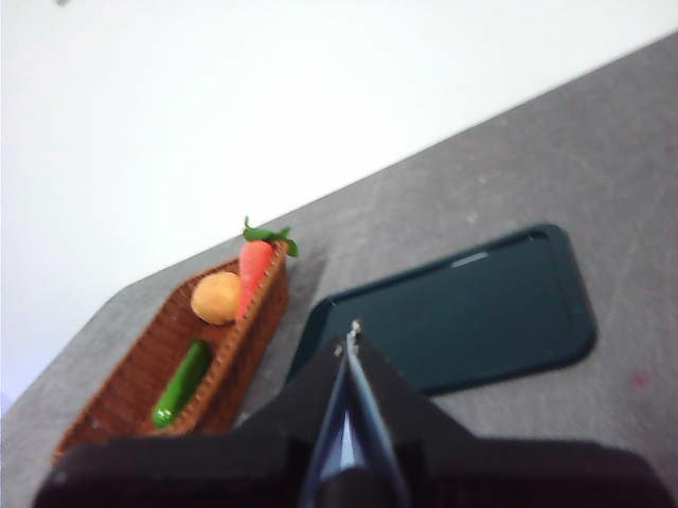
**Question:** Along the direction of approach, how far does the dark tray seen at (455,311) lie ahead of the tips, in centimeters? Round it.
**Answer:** 26 centimeters

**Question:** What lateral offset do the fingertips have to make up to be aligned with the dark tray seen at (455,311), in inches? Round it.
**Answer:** 4 inches to the right

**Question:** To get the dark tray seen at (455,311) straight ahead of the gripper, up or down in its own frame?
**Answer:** down

